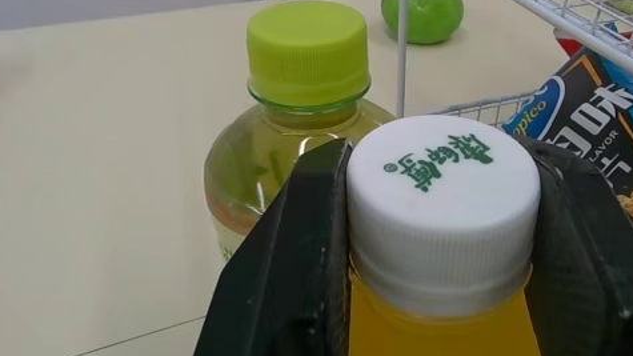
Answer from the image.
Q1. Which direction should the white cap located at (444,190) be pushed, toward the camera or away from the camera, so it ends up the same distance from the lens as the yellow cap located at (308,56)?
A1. away from the camera

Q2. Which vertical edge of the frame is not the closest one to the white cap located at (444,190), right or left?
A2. left

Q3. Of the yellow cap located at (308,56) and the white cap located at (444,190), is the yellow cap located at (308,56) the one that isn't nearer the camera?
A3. yes

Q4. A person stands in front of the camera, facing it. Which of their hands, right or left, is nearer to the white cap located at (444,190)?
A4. left

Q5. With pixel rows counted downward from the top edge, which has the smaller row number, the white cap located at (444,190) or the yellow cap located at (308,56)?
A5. the yellow cap

